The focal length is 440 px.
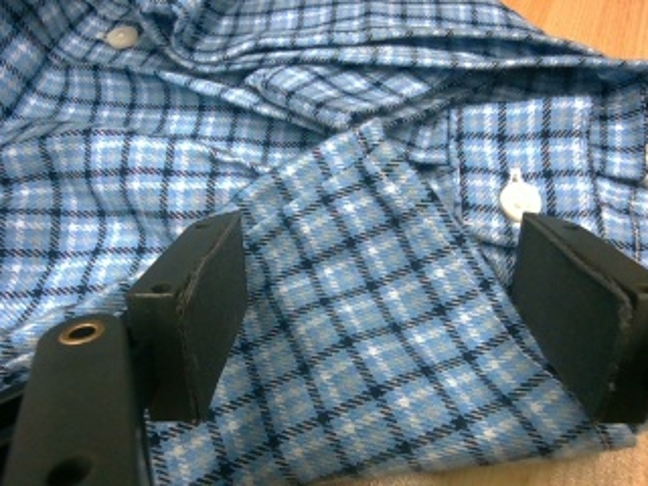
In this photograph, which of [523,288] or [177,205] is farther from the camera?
[177,205]

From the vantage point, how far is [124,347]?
61 mm

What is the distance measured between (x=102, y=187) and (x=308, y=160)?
58 mm

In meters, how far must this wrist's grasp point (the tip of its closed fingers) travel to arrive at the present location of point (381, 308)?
0.016

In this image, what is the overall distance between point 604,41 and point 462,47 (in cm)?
5.7

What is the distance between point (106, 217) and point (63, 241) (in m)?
0.013

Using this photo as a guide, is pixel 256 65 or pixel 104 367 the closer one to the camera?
pixel 104 367

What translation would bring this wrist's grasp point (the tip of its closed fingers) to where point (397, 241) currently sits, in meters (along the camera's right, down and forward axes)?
(0.005, -0.002, 0.008)

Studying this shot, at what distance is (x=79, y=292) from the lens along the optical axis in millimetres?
117

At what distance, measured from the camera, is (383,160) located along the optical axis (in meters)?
0.123

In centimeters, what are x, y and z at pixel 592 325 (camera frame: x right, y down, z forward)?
(4.5, 1.4, 7.2)

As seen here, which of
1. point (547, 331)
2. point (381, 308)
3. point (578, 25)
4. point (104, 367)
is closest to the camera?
point (104, 367)

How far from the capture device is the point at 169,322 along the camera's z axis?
66mm

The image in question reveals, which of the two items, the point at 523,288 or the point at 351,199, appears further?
the point at 351,199

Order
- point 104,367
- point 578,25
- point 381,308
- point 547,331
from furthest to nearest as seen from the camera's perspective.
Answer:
point 578,25
point 381,308
point 547,331
point 104,367

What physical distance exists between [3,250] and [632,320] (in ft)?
0.468

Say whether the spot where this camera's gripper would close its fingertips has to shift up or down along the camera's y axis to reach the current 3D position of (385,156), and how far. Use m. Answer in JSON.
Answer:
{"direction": "up", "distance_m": 0.026}

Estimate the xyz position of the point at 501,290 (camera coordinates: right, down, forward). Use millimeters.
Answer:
(43, 11, 104)

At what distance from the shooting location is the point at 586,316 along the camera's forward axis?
0.074 metres

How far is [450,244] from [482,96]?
0.056 m

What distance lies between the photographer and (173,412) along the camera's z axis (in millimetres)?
71

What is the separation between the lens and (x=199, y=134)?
0.441 ft

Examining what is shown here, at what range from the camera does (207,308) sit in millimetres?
75

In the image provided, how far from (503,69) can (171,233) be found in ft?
0.374

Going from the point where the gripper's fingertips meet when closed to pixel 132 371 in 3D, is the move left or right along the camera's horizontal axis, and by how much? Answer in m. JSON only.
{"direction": "left", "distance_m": 0.040}

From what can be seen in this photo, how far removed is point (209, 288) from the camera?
0.247 feet

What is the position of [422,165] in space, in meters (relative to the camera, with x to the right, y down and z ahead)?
(0.030, -0.024, 0.132)
